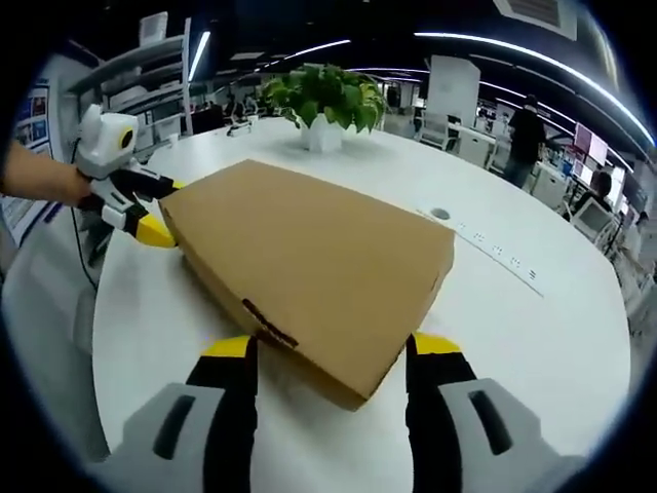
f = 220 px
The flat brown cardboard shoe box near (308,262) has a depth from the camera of 13 centimetres.
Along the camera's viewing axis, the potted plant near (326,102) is 51 centimetres out.
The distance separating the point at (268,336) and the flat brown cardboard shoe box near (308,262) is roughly 5 centimetres.
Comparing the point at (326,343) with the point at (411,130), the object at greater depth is the point at (411,130).
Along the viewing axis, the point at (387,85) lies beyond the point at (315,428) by 469 centimetres.
